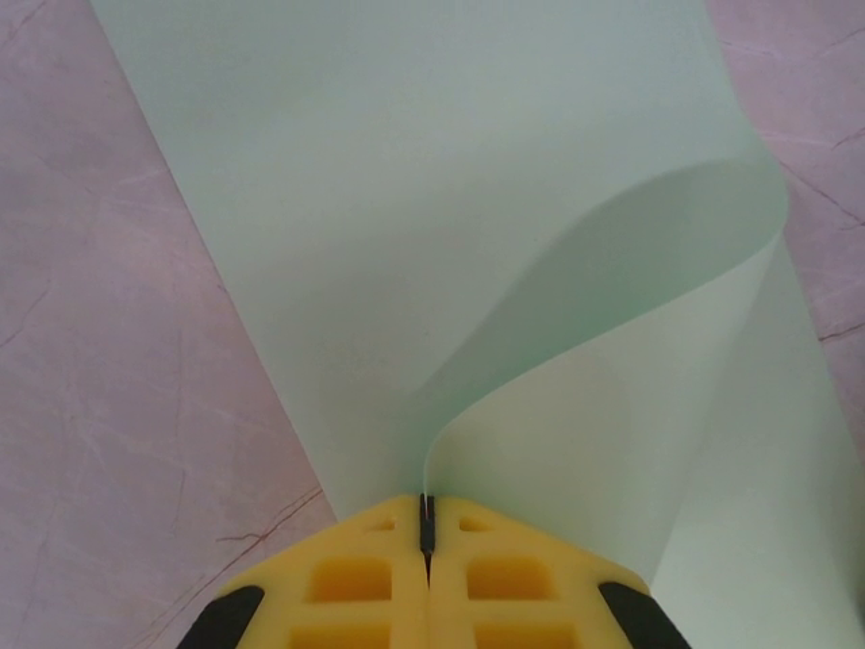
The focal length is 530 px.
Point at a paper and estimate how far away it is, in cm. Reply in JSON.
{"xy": [491, 222], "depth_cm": 9.2}
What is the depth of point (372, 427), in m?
0.093
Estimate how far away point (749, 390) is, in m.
0.099
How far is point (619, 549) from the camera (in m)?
0.100
